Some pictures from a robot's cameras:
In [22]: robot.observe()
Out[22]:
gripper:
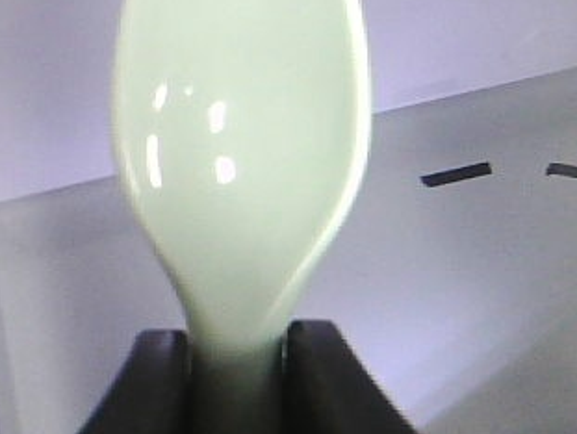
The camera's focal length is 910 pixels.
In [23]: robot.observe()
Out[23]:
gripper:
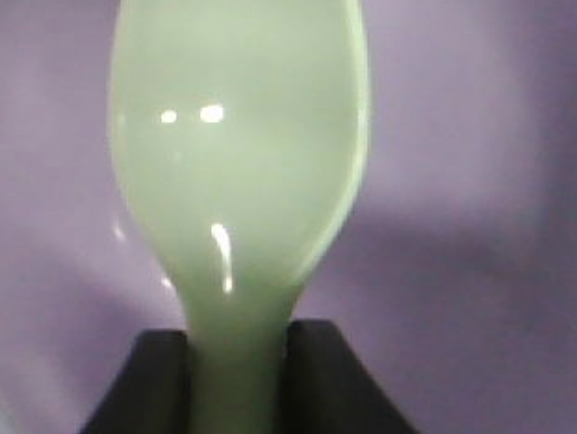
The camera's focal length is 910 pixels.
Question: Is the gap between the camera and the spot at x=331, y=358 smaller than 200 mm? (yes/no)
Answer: Yes.

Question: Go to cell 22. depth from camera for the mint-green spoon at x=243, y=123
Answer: The mint-green spoon at x=243, y=123 appears at a camera distance of 125 mm.

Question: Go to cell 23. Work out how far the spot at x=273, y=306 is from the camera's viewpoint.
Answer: From the look of it, the spot at x=273, y=306 is 117 mm from the camera.

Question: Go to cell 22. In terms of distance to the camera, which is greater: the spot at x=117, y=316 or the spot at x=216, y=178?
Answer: Of the pair the spot at x=117, y=316 and the spot at x=216, y=178, the one farther out is the spot at x=117, y=316.

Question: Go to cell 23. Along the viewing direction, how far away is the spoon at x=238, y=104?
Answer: The spoon at x=238, y=104 appears at a camera distance of 122 mm.

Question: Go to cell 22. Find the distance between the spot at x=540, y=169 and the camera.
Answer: The distance from the camera to the spot at x=540, y=169 is 1302 mm.

